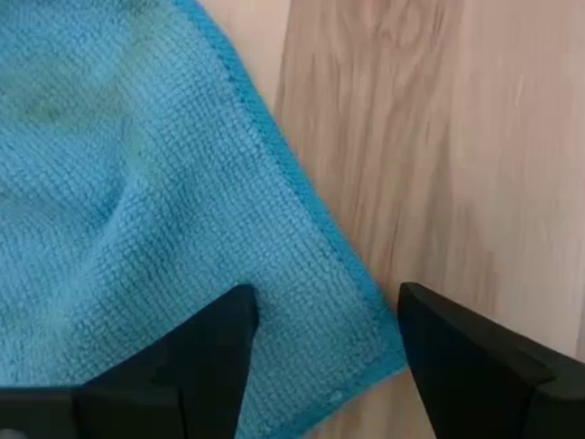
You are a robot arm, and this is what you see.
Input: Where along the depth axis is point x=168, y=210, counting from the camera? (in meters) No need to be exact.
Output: 0.10
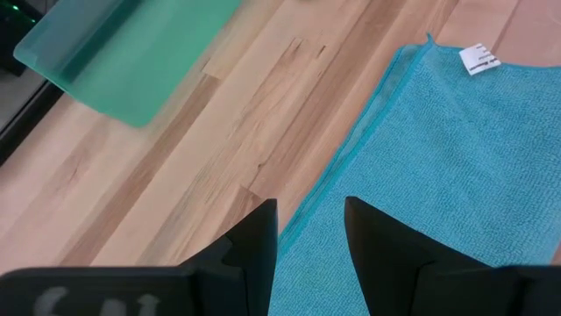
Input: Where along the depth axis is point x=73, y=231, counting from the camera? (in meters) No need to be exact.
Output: 0.29
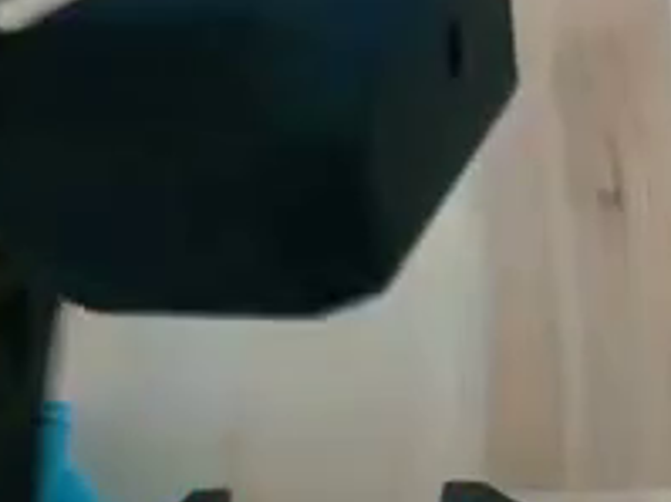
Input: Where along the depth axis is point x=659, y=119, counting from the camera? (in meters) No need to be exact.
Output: 0.22
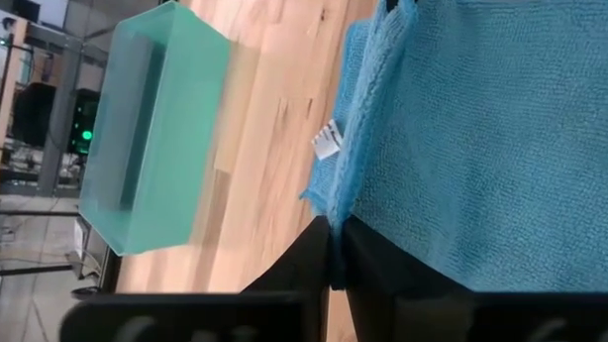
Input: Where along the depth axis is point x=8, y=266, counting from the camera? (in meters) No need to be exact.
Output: 2.47
